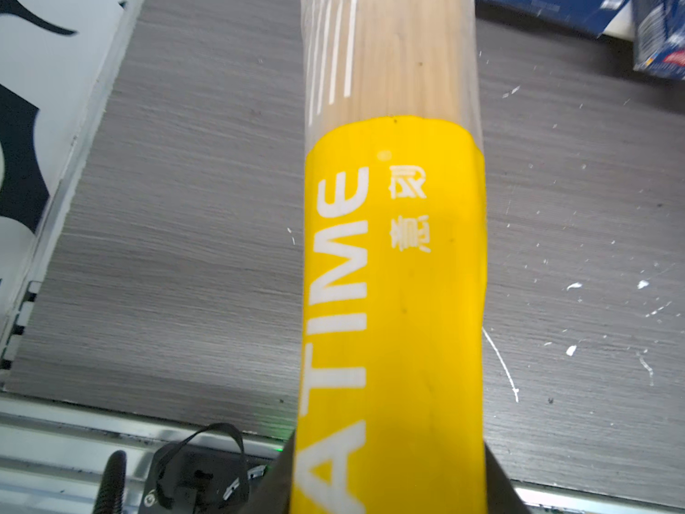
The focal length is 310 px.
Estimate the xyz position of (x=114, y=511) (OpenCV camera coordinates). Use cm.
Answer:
(-13.3, 14.1, 20.6)

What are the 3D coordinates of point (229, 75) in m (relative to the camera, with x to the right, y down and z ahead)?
(-0.120, -0.185, 0.351)

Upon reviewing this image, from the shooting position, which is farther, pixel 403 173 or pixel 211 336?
pixel 211 336

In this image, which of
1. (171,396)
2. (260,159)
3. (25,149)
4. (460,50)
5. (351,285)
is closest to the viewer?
(351,285)

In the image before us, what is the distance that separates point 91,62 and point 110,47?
3.3 centimetres

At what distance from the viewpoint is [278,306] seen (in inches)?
12.08

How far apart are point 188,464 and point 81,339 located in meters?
0.145

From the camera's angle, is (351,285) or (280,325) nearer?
(351,285)

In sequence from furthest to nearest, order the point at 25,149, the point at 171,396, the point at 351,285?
the point at 25,149 > the point at 171,396 > the point at 351,285

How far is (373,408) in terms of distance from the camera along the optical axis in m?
0.058

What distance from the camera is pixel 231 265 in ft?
1.039

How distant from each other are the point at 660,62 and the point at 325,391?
0.385 m

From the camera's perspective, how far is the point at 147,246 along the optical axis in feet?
1.068

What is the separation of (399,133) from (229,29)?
0.380m

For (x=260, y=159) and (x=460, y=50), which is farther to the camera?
(x=260, y=159)

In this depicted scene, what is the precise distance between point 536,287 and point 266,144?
0.311m

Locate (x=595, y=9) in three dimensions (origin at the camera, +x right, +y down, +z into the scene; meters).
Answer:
(0.221, -0.203, 0.238)

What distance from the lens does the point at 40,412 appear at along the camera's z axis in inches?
12.14

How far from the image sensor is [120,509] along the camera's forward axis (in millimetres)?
214

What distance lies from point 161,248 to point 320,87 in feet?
0.946

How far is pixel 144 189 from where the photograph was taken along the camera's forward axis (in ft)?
1.101

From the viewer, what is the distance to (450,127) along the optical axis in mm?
79

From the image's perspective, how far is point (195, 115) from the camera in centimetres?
34.6
